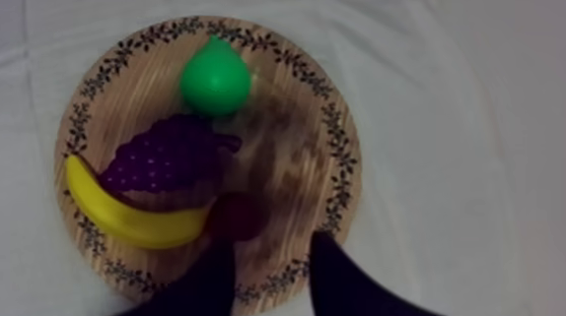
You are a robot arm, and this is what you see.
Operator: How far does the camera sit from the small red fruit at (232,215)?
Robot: 32.5 centimeters
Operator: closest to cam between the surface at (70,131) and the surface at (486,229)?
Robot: The surface at (70,131)
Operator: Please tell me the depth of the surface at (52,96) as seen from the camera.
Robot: 33.3 centimeters
